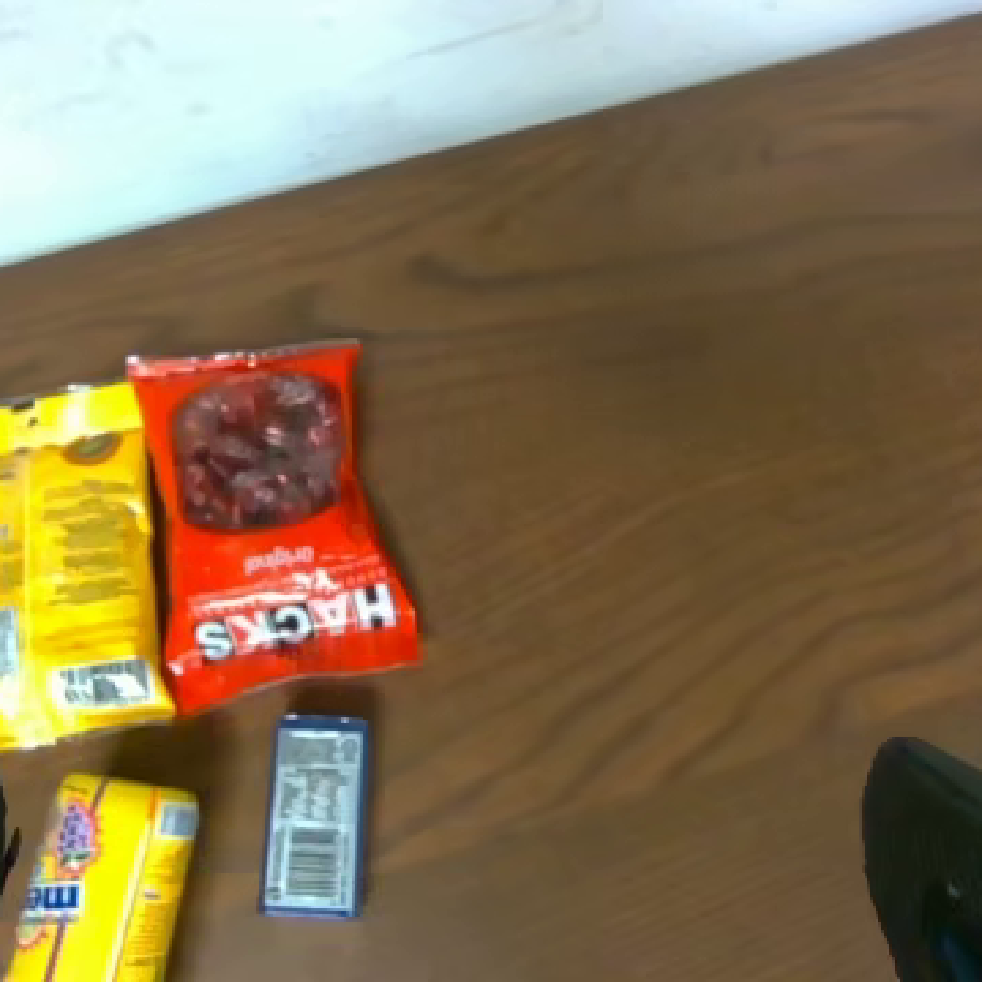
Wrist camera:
(1) Does a push to the left in the image carry the yellow packet at [42, 530] away from or toward the red crinkly snack packet at [293, 609]?
Options: away from | toward
Solution: away from
(2) Which side edge of the image does the red crinkly snack packet at [293, 609] manage to be nearer to than the yellow packet at [42, 530], left or right?
Options: right | left
Solution: right
